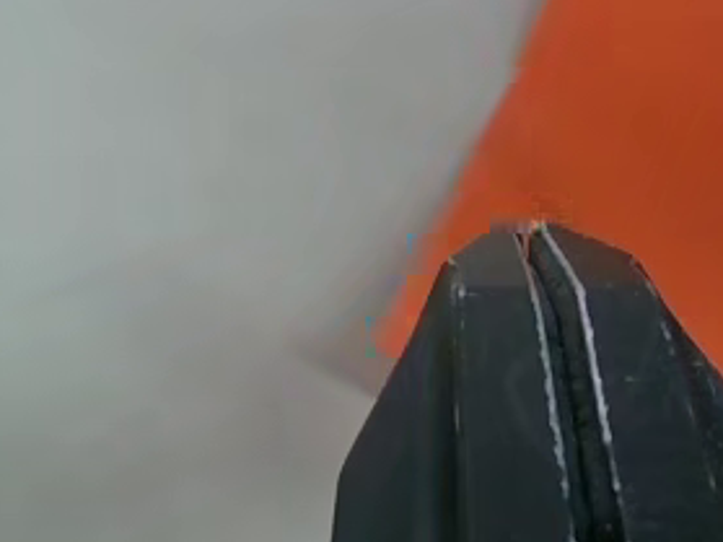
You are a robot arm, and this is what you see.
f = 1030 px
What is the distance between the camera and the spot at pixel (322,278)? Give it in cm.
About 15.5 cm from the camera.
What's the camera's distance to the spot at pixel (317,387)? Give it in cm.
14.6 cm or so.
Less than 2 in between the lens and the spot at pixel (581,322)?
no
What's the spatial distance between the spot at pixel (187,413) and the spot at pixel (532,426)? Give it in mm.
roughly 85 mm
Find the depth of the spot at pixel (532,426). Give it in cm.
6.5 cm from the camera.
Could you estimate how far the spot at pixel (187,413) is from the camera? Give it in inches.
It's about 5.6 in away.
